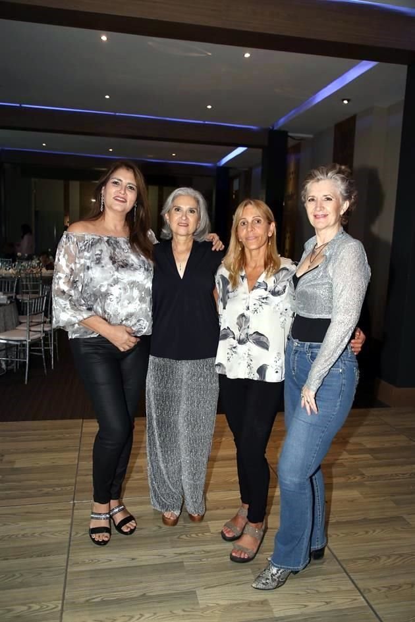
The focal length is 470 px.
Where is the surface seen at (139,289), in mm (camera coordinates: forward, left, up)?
(2209, 316, 99)

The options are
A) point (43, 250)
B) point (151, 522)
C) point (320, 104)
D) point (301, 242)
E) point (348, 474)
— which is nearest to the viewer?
point (151, 522)

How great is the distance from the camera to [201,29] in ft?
12.2

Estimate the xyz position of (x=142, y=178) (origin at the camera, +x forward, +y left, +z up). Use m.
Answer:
(2.29, 0.31, 0.64)

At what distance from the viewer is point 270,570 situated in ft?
6.59

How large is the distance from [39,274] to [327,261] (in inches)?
285

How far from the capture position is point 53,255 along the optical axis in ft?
43.5

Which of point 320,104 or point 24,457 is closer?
point 24,457

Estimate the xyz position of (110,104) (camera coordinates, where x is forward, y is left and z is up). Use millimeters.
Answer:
(7516, 1545, 3290)

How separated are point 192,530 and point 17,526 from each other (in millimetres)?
887

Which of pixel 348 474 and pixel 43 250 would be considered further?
pixel 43 250

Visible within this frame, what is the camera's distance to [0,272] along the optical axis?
7793 millimetres

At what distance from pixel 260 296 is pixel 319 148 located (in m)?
7.52

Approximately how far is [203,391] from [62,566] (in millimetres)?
999

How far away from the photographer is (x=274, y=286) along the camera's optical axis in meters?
2.06

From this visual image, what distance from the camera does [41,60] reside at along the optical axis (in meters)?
5.67

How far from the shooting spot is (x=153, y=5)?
3.56m

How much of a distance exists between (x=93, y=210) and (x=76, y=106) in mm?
6456

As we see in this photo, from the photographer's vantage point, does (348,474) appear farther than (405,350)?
No

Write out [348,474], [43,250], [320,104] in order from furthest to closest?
[43,250] > [320,104] > [348,474]

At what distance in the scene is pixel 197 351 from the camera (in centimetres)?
225

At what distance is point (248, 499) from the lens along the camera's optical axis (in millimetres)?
2301

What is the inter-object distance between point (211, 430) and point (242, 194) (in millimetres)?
11840
